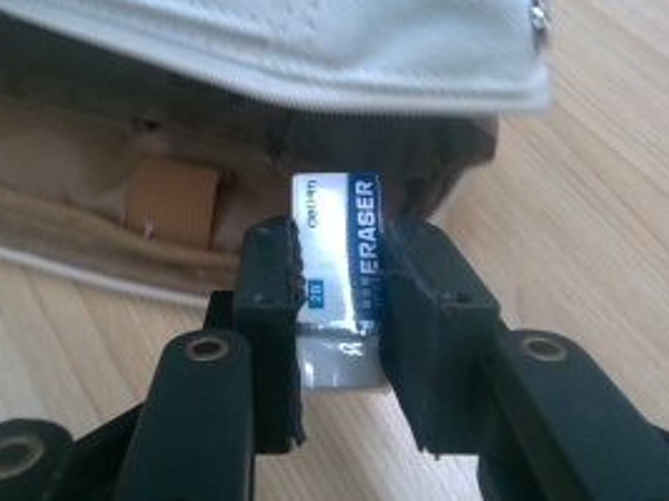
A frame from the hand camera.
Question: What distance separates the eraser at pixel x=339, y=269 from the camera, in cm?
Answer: 9.0 centimetres

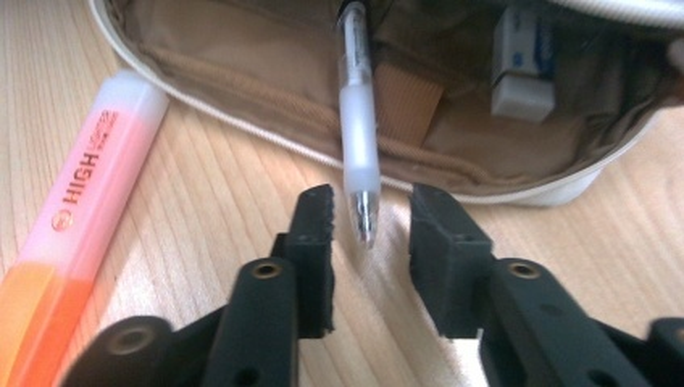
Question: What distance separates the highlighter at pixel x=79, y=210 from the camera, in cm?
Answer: 11.8 centimetres

